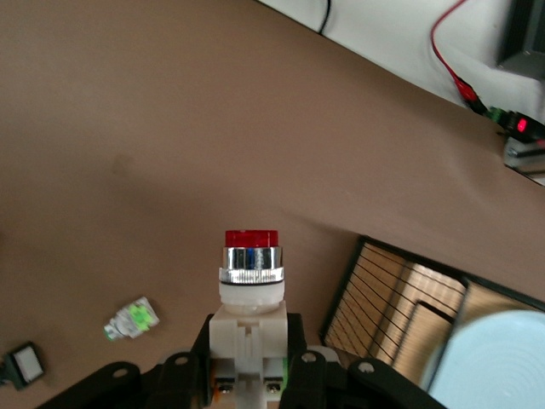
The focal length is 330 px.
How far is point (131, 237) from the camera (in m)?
0.450
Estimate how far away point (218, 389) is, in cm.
12.6
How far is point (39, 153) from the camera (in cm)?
44.1
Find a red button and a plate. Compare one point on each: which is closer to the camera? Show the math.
Red button: at (250, 239), depth ≈ 13.9 cm
Plate: at (492, 362), depth ≈ 31.0 cm
Depths: 13.9 < 31.0
Answer: red button
